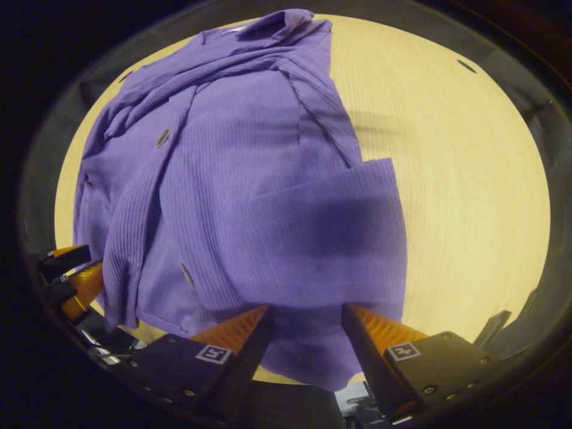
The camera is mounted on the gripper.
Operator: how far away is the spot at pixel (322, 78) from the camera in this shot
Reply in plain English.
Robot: The spot at pixel (322, 78) appears at a camera distance of 11.8 centimeters.
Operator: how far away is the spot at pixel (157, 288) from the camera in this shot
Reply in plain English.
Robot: The spot at pixel (157, 288) appears at a camera distance of 13.5 centimeters.
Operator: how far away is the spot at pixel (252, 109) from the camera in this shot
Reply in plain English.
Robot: The spot at pixel (252, 109) appears at a camera distance of 13.3 centimeters.
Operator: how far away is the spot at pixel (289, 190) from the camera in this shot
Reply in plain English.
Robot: The spot at pixel (289, 190) appears at a camera distance of 12.1 centimeters.
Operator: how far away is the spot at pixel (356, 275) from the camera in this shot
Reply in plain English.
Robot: The spot at pixel (356, 275) appears at a camera distance of 11.4 centimeters.
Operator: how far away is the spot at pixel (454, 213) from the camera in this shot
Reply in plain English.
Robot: The spot at pixel (454, 213) appears at a camera distance of 11.2 centimeters.
